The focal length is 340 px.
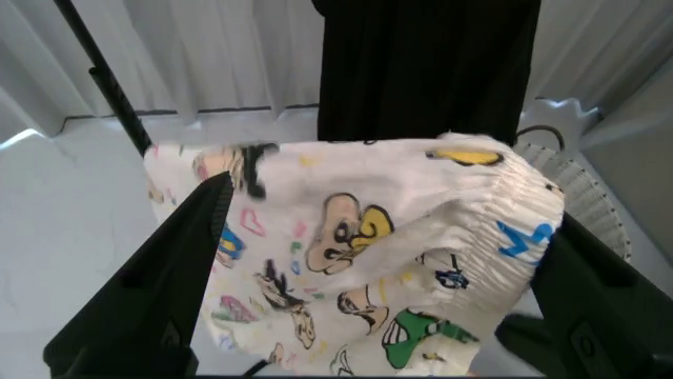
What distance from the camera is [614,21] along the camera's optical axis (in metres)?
1.271

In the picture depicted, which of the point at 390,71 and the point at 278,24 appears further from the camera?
the point at 278,24

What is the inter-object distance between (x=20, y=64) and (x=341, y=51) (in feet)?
4.095

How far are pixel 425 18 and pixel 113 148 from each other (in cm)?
137.3

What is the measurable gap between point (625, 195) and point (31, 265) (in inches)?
90.17

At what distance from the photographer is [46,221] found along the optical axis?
4.000 feet

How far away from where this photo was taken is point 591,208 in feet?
3.001

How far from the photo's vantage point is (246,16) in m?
1.176

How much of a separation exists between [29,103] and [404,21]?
4.841 ft

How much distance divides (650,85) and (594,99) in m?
0.319

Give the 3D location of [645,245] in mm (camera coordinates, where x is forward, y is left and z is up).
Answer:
(1333, -1229, -213)

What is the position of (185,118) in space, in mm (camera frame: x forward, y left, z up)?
(1506, 656, 325)

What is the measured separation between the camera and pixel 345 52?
2.418ft

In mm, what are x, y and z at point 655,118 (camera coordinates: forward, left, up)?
(1318, -1257, 287)

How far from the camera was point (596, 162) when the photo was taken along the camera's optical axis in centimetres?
154.6

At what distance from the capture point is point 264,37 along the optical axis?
1.251 meters

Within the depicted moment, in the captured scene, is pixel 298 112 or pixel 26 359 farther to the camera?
pixel 298 112

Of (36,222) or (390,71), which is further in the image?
(36,222)

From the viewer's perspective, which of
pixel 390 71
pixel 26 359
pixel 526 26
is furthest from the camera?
pixel 26 359

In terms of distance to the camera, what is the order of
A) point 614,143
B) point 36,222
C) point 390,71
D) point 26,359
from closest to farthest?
point 390,71
point 26,359
point 36,222
point 614,143

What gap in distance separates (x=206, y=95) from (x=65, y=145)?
1.997 feet

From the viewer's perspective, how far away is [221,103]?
155.2 cm

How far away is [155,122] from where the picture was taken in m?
1.523
